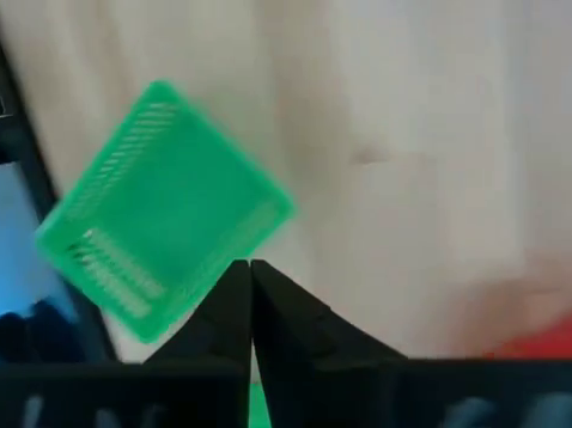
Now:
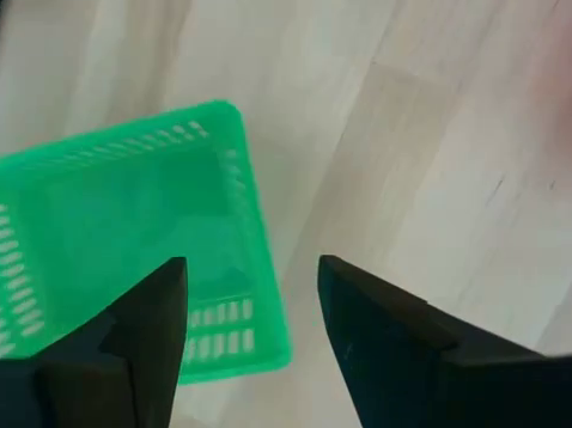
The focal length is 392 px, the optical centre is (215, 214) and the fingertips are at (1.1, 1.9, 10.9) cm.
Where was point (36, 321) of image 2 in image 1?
[158, 288]
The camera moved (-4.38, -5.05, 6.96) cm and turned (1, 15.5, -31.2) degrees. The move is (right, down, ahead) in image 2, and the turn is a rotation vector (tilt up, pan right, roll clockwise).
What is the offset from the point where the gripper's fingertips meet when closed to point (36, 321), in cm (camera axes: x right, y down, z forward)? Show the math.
Match in image 1: (158, 288)
Lens distortion: small
With the camera's turn undone = (158, 288) rotated by (-1, -15.5, 31.2) degrees = (11, 228)
Parallax in y = 228 − 321 = -93 px
Pixels from centre = 228 − 214 = 14 px
Depth = (focal length × move down − pixels from centre × move ahead) / parallax = (392 × (-5.05) − 14 × 6.96) / (-93) = (-1979.6 − 97.44) / (-93) = -2077.04 / (-93) = 22.3 cm
Right of the camera = (x − centre x) × depth / focal length = (36 − 215) × 22.3 / 392 = -10.2 cm
Down from the camera = (y − centre y) × depth / focal length = (321 − 214) × 22.3 / 392 = 6.1 cm
From the fingertips = (right, down, depth) − fingertips = (-10.2, 6.1, 22.3) − (1.1, 1.9, 10.9) = (-11.3, 4.2, 11.4) cm
Would the fingertips close on that exact spot? no
